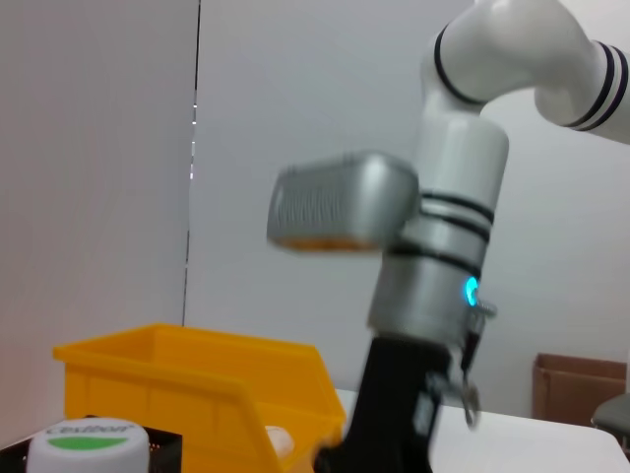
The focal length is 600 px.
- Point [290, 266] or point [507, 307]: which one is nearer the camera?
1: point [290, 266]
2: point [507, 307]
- 1: point [290, 266]
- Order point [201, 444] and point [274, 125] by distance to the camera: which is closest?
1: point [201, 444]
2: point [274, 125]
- 1: point [201, 444]
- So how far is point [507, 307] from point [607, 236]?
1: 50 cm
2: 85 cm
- 1: 50 cm
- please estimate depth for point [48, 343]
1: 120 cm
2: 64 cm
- 2: 64 cm
